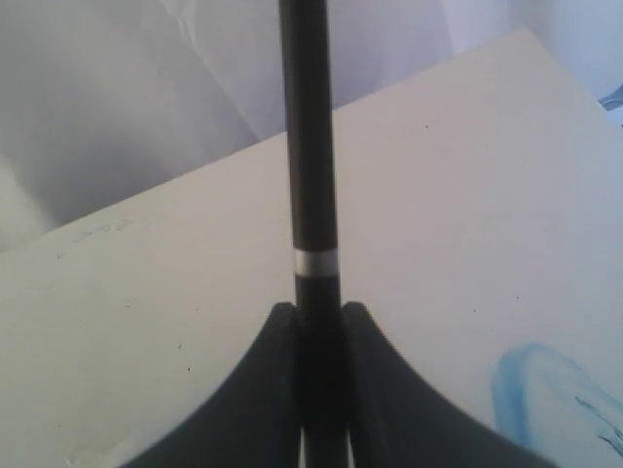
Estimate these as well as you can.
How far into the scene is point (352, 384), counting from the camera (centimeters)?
Maybe 9.4 centimeters.
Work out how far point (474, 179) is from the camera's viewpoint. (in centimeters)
Its depth is about 37.1 centimeters.
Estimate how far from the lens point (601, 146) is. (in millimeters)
Looks like 351 millimeters.
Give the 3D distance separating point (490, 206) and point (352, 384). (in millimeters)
Roughly 291 millimeters in a straight line.
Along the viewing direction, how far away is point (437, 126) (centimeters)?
Estimated at 41.2 centimeters.
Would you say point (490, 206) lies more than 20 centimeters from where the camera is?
Yes.
